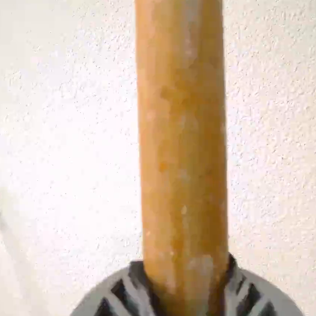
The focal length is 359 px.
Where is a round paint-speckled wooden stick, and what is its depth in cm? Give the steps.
Position in the image: (180, 65)
Edges: (138, 136), (225, 133)
Size in pixels = √((225 − 138)² + (136 − 133)²) = 87 px
True size ≈ 2.3 cm
Distance = focal length × true size ÷ size in pixels = 359 × 2.3 ÷ 87 = 9.5 cm
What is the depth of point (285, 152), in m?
0.38
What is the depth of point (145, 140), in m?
0.09
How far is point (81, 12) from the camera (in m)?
0.48
